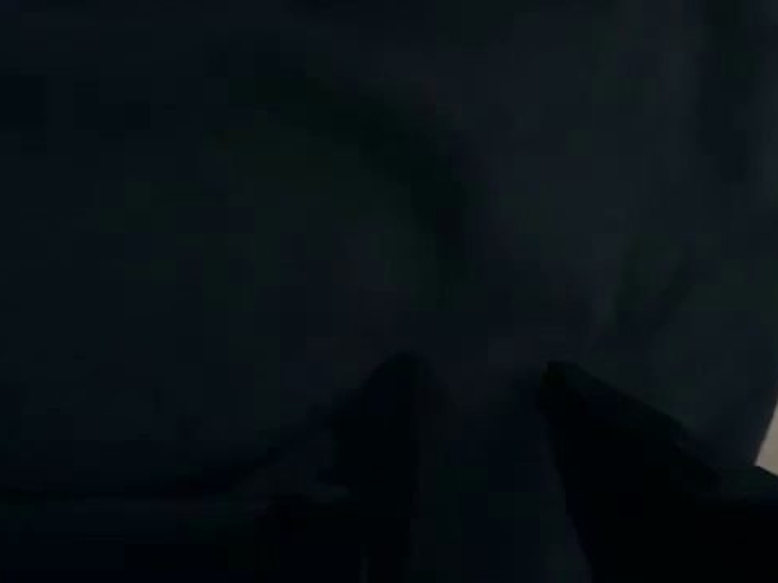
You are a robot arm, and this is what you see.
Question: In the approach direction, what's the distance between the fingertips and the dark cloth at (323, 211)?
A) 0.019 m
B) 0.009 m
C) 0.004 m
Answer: A

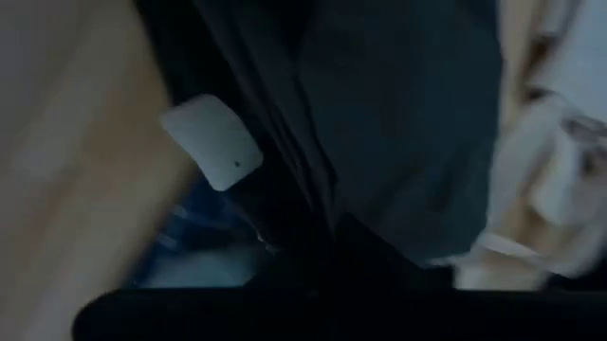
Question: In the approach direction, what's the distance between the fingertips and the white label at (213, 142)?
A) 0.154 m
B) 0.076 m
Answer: B

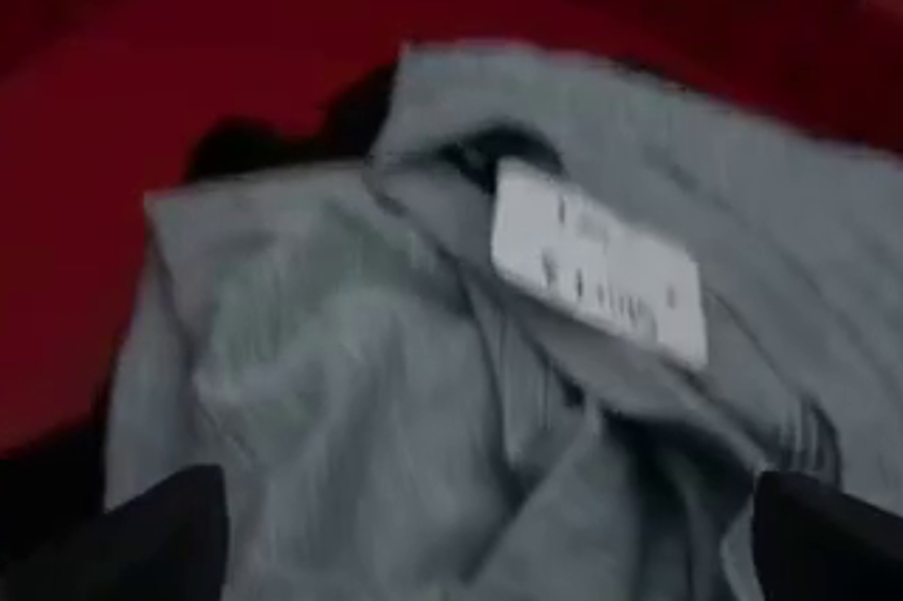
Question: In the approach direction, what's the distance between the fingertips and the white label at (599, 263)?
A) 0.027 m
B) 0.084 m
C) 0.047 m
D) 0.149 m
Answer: B

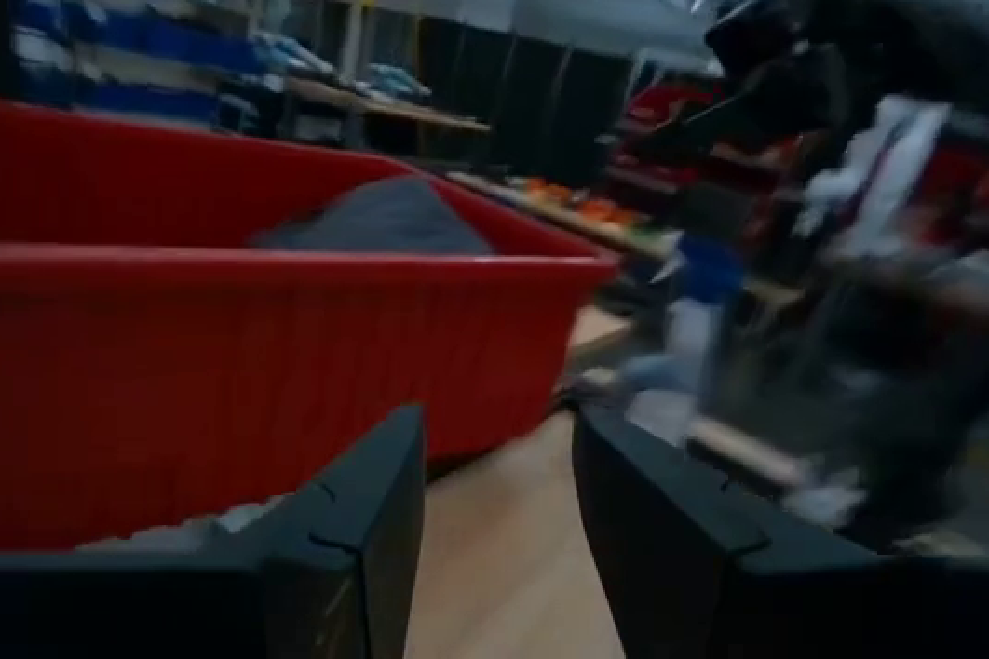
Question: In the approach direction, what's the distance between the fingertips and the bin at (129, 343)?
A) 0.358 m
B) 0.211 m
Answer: B

